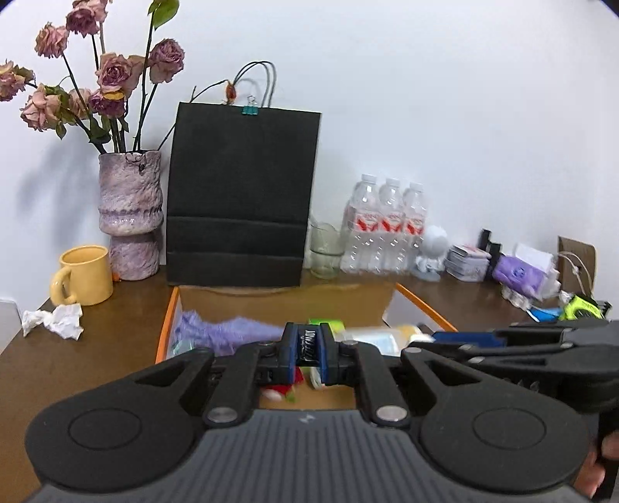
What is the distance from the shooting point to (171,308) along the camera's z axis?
0.967 ft

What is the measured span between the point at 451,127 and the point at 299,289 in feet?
1.935

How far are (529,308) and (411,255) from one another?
1.133 ft

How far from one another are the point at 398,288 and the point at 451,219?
0.415 meters

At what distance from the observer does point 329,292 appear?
0.412m

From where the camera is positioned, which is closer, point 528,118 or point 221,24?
point 221,24

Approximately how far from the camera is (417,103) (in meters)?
0.590

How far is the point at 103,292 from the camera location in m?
0.395

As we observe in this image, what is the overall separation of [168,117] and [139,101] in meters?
0.083

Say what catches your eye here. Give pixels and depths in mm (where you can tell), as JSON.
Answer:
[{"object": "black paper bag", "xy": [241, 194], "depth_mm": 478}, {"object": "yellow mug", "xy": [83, 274], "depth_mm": 357}, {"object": "white figurine", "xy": [431, 248], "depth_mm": 661}, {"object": "purple cloth", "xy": [228, 333], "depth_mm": 272}, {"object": "glass", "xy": [325, 248]}]

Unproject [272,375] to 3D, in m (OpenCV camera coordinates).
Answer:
(-0.012, 0.039, 0.093)

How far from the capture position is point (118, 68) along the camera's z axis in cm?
26.7

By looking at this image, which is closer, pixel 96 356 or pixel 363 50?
pixel 96 356

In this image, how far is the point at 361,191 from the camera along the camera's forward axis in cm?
61.3

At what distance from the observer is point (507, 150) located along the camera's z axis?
68.8 centimetres

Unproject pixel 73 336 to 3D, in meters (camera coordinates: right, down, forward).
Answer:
(-0.318, 0.103, 0.286)

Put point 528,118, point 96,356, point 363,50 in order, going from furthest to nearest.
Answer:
point 528,118 > point 363,50 > point 96,356

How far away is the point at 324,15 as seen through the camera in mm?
470
